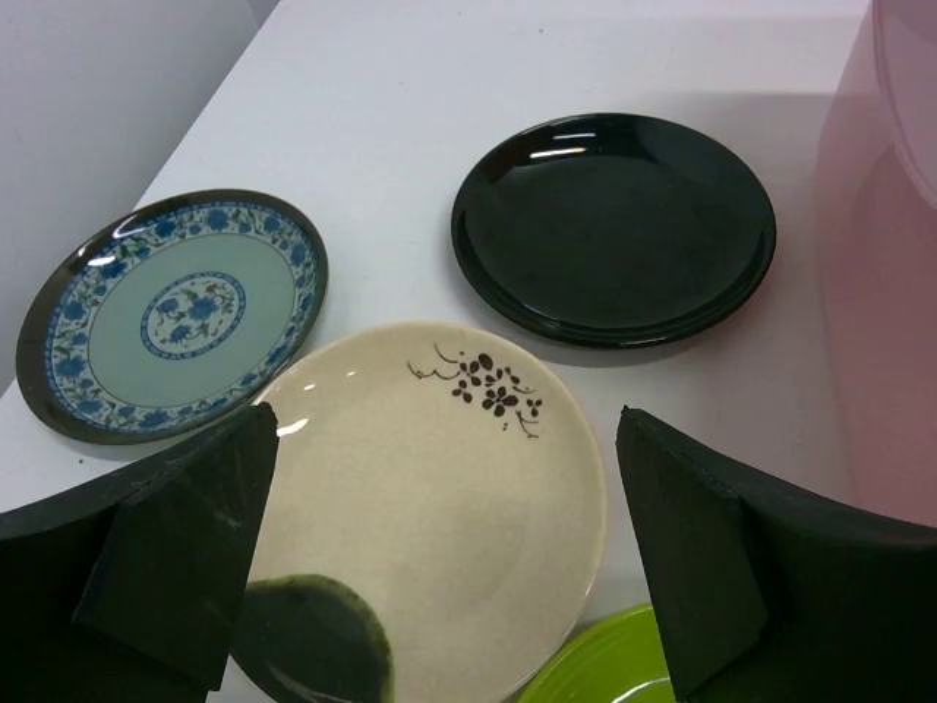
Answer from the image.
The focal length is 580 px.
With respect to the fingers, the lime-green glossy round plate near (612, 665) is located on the right.
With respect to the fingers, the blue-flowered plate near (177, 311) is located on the left.
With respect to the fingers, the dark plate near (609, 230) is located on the right.
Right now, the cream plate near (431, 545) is eighty-two millimetres from the gripper tips.
